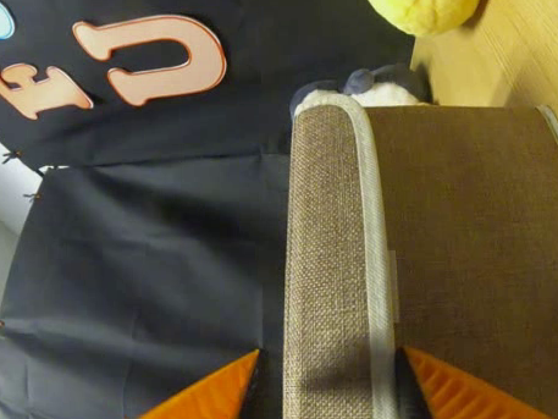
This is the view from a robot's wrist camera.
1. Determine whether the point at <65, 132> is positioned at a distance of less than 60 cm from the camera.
No.
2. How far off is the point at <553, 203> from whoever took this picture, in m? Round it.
Maybe 0.18 m.
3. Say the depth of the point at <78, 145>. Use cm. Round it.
Looks like 119 cm.
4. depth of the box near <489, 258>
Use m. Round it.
About 0.18 m.
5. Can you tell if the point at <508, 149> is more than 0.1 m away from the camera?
Yes.
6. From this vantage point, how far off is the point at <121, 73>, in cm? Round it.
The depth is 84 cm.
